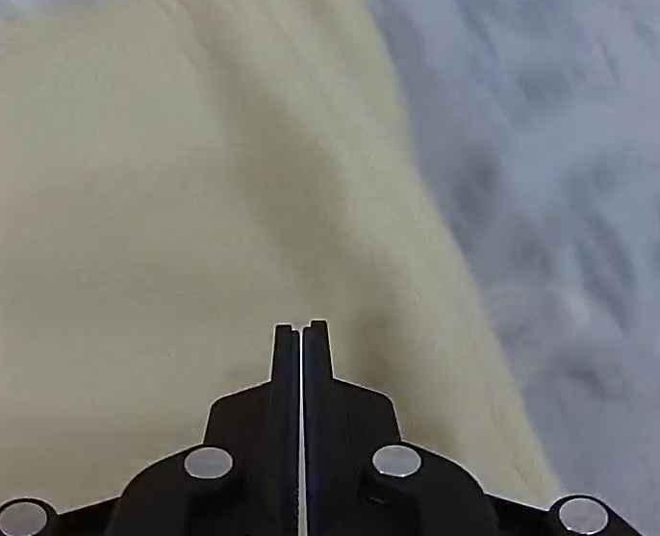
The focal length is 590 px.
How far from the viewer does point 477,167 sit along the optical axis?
17.0 cm

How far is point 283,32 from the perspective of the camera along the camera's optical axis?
0.193 meters

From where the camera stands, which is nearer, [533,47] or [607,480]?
[607,480]

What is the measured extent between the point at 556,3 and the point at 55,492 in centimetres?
23.0

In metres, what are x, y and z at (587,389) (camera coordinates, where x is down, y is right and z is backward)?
(0.033, 0.068, -0.147)

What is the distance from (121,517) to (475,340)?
110mm

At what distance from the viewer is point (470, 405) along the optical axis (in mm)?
151

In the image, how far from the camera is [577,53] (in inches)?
6.77

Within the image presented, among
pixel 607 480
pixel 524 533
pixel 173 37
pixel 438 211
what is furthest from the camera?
pixel 173 37

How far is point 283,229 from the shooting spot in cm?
17.6

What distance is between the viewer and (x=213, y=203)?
185 mm

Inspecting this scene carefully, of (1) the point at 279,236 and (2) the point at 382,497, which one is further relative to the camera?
(1) the point at 279,236

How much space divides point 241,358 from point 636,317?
0.111 metres

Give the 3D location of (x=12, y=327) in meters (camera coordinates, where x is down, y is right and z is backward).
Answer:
(0.023, -0.109, -0.187)

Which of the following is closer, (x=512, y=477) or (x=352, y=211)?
(x=512, y=477)

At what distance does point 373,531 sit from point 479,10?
6.66 inches

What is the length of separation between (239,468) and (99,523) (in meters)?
0.021

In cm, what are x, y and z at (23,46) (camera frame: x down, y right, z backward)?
(-9.5, -13.5, -22.5)

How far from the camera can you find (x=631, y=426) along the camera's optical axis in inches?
5.55

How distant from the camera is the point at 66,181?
0.199m

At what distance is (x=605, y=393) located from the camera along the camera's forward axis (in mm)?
145

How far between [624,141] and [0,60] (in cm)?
25.1

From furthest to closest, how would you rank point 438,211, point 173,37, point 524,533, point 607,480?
point 173,37 > point 438,211 > point 607,480 > point 524,533
